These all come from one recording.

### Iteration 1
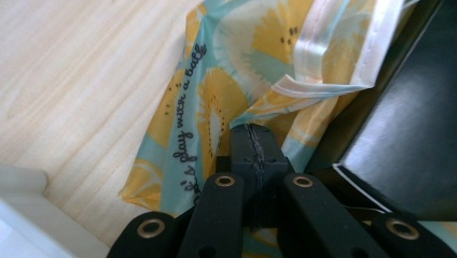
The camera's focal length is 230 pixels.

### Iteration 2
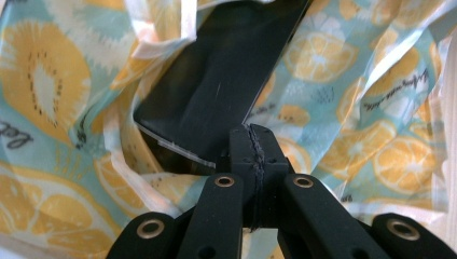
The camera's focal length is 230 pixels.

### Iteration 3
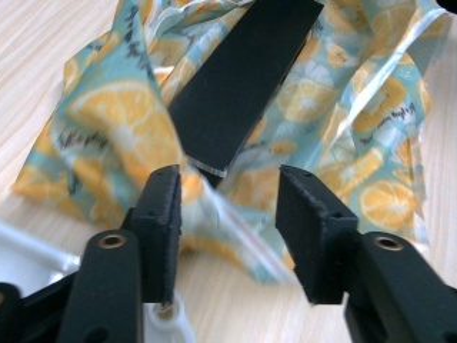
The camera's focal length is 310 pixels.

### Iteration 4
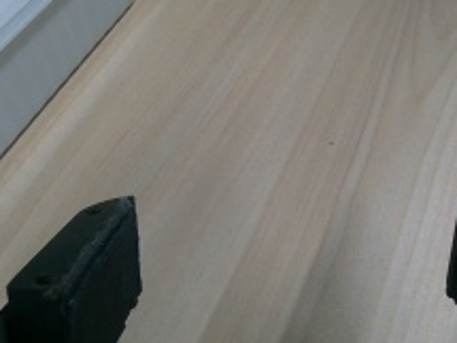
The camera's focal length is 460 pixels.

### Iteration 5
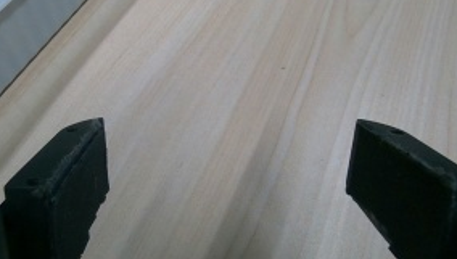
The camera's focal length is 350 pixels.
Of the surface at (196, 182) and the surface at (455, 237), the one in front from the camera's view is the surface at (455, 237).
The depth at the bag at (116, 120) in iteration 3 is 14.8 cm.
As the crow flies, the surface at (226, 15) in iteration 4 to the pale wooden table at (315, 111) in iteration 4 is 6.2 cm.
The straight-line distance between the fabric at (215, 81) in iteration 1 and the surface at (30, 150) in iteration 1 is 11.8 cm.
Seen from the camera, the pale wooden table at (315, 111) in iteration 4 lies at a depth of 18.1 cm.
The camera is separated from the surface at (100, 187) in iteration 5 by 8.7 cm.
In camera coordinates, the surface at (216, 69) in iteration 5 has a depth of 16.5 cm.
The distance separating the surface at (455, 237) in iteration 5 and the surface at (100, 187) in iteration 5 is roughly 7.8 cm.
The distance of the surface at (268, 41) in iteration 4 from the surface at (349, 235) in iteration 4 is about 9.2 cm.
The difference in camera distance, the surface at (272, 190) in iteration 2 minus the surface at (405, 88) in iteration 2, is -6.8 cm.
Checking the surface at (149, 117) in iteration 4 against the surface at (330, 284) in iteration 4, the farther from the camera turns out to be the surface at (149, 117) in iteration 4.
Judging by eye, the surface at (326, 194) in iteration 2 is 6.4 cm from the camera.
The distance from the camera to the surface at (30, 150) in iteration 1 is 13.5 cm.
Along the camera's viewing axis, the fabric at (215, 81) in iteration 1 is 11.1 cm out.
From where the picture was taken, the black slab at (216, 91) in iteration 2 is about 12.9 cm away.
